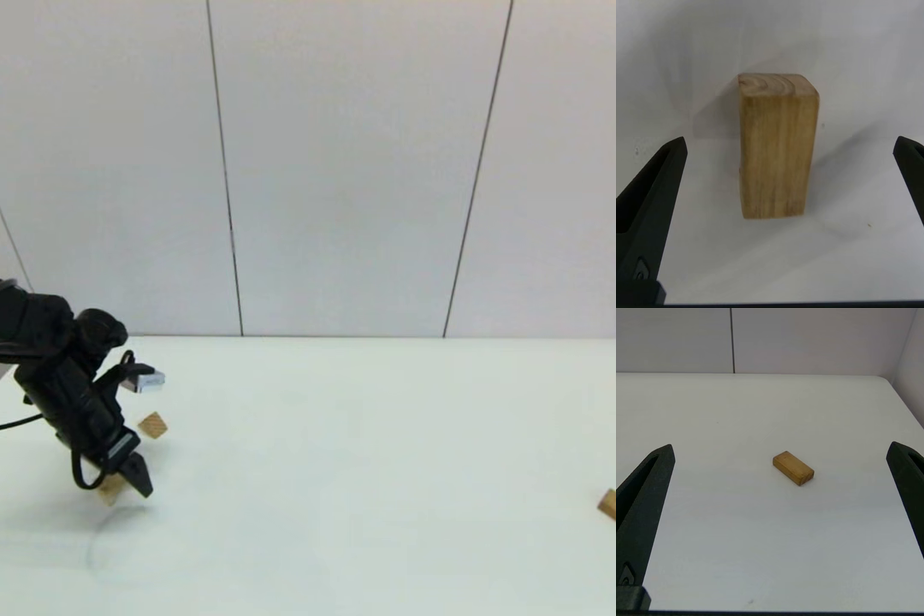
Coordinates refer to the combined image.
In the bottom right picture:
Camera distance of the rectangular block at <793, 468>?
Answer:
39.3 centimeters.
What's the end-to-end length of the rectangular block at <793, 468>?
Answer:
6.1 centimeters.
